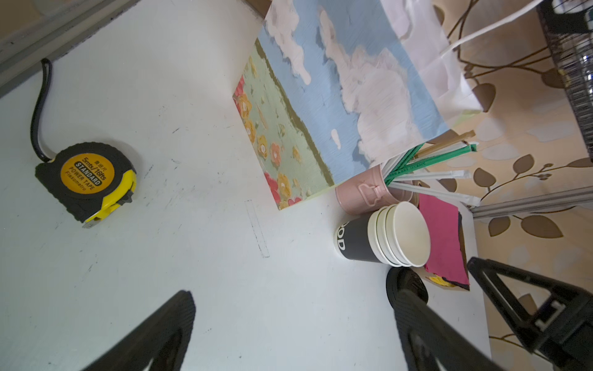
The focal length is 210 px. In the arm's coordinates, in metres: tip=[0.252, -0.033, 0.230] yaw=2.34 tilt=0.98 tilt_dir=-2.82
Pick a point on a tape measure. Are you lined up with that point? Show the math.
Tape measure: at (85, 179)
Where the gripper would land, going straight down: (201, 286)
Offset right in the image ≈ -0.132 m
Offset up in the image ≈ 0.099 m
Image right, in the arm's axes = (cos(yaw), sin(yaw)) = (cos(2.34), sin(2.34)) = (-0.696, 0.718)
Image up, in the arm's axes = (-sin(yaw), cos(yaw)) = (-0.718, -0.696)
Move = offset right × image right + offset up × image up = -0.132 × (-0.696, 0.718) + 0.099 × (-0.718, -0.696) = (0.021, -0.164) m
Target = tip + move = (0.252, -0.033) + (0.021, -0.164) = (0.273, -0.197) m
Length of the move = √(0.021² + (-0.164)²) = 0.165 m
Lined up (within 0.02 m)? 0.165 ≥ 0.02, so no
